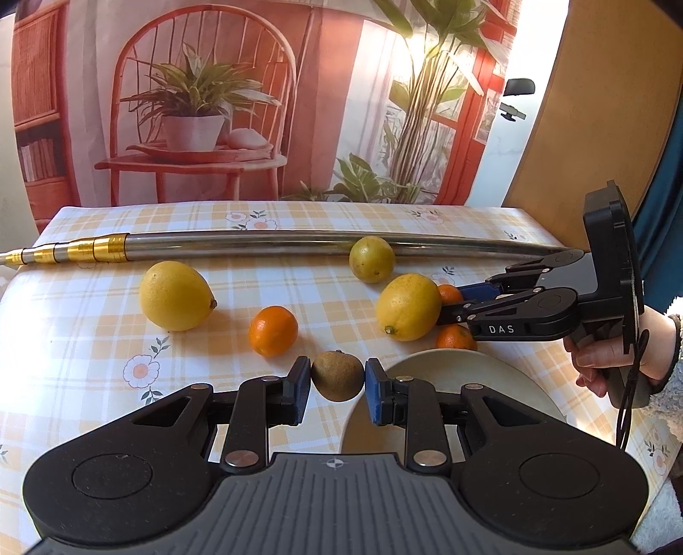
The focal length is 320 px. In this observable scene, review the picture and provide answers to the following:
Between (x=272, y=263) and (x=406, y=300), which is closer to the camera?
(x=406, y=300)

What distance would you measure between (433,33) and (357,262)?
0.603 metres

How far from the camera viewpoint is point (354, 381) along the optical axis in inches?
5.42

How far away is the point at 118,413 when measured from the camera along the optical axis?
17.7cm

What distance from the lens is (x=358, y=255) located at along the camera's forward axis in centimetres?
31.4

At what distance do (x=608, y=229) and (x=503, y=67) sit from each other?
2.395 feet

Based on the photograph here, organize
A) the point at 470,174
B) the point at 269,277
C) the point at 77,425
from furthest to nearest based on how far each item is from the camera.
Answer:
1. the point at 470,174
2. the point at 269,277
3. the point at 77,425

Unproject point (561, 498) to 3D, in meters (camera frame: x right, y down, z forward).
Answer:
(0.043, 0.040, 0.039)

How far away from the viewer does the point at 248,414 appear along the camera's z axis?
0.079 meters

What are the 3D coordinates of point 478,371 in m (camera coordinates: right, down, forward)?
(0.119, 0.070, 0.244)

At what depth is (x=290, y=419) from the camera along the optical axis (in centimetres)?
10.2

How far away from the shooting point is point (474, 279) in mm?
380

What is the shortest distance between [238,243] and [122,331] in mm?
146

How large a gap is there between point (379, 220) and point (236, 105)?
414 mm

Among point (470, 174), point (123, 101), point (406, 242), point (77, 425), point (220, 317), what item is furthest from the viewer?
point (470, 174)

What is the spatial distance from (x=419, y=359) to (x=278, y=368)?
0.108 m

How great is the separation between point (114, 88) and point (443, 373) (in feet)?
2.556

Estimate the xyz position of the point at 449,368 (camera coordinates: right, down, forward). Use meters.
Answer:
(0.092, 0.065, 0.243)

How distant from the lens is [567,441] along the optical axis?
0.055 m

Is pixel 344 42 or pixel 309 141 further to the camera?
pixel 309 141

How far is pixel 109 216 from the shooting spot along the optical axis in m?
0.354

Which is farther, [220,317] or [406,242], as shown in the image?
[406,242]

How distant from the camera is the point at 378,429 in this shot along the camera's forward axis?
0.663 ft
